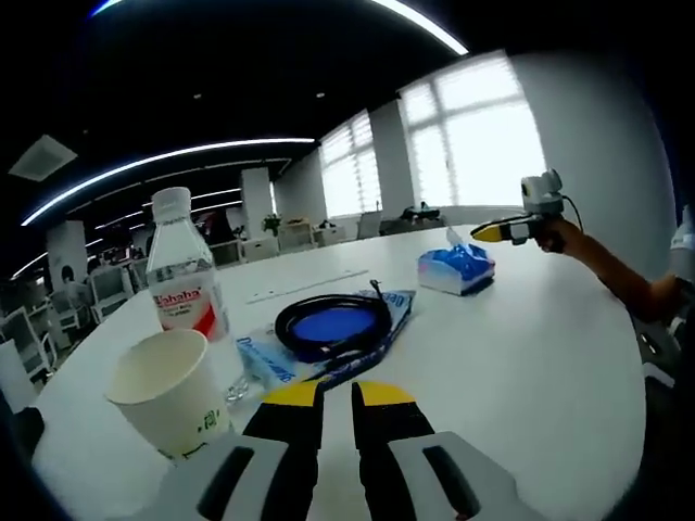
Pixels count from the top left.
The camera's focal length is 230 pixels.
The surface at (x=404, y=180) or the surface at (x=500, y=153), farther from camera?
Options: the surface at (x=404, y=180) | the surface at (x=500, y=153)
the surface at (x=404, y=180)
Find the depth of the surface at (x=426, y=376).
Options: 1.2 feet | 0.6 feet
0.6 feet
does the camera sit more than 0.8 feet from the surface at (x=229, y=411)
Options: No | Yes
No
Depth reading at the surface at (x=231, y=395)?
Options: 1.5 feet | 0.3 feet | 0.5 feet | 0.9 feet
0.5 feet
